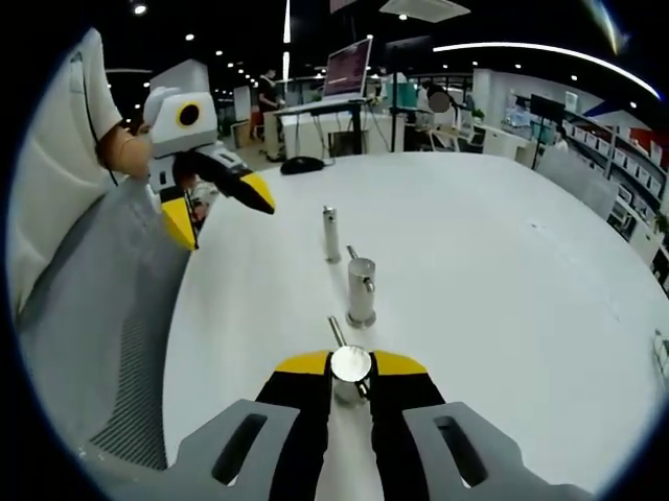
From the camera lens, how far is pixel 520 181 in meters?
0.523

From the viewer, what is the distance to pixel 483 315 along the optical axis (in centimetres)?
18.3

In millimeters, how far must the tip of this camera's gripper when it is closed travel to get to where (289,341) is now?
73

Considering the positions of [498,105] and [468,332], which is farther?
[498,105]

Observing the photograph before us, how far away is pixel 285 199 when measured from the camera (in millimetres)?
393

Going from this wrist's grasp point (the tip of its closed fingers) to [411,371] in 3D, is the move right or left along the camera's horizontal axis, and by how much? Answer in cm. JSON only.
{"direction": "right", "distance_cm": 2.5}

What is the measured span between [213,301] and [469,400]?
26.2 centimetres

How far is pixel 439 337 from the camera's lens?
0.171m

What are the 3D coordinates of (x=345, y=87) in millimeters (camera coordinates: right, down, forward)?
(-1, -607, 633)

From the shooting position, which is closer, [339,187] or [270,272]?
[270,272]

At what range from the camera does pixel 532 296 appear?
19.0cm

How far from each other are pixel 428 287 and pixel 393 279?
1.49 inches

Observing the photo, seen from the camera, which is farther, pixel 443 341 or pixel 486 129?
pixel 486 129

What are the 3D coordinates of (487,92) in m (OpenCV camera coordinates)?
(3.440, -3.946, 3.422)

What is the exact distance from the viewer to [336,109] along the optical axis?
64.0 centimetres

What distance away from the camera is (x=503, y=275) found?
0.223m

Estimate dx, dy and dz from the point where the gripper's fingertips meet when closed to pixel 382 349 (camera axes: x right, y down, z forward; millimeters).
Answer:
(26, 16, 42)

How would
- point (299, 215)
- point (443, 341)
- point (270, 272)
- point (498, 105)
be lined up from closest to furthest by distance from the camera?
1. point (443, 341)
2. point (270, 272)
3. point (299, 215)
4. point (498, 105)

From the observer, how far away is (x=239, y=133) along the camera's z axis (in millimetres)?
4103

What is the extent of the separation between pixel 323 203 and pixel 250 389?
308 millimetres

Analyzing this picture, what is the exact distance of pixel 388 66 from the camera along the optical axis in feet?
4.618

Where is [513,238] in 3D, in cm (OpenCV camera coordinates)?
(26.9, -2.6, 28.0)

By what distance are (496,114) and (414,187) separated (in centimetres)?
562.0

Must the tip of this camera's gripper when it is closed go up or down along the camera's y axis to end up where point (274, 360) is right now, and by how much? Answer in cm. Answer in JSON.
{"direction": "down", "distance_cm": 2.5}

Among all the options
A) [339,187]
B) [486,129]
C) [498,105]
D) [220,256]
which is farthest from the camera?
[498,105]

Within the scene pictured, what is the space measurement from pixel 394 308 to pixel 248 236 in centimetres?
22.8

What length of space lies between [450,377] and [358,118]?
920 mm
